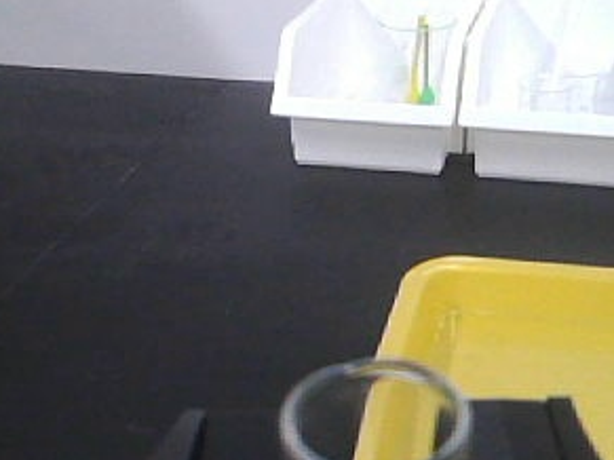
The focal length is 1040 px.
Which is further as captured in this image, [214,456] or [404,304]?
[404,304]

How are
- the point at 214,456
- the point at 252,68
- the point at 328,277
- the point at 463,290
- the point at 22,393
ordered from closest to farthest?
the point at 214,456 → the point at 22,393 → the point at 463,290 → the point at 328,277 → the point at 252,68

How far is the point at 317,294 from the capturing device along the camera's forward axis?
70.1 centimetres

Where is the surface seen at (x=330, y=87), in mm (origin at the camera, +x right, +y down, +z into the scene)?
(22, -129, 942)

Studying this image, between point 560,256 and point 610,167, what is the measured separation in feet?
0.42

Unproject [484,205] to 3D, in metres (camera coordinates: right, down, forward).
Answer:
(0.141, -0.019, 0.811)

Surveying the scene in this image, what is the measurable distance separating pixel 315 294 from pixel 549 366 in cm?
16.9

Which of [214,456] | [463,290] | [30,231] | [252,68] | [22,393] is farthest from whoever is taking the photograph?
[252,68]

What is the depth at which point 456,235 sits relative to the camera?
2.522 feet

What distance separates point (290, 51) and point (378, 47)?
0.572 feet

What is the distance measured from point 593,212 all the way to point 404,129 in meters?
0.17

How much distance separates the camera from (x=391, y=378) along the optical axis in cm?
9.6

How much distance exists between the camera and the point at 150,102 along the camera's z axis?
105.4 centimetres

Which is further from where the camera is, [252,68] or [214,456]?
[252,68]

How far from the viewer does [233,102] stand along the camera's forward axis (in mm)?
1045

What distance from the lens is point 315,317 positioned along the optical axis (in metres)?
0.67

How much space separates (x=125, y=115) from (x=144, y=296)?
35.9 cm

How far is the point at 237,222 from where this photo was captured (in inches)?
31.59

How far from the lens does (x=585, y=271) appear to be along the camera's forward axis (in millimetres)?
647

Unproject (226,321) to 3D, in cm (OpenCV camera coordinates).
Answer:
(-5.1, 6.0, 67.6)

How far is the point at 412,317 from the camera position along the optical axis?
2.013 ft

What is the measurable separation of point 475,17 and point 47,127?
417 mm

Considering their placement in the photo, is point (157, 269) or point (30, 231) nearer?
point (157, 269)
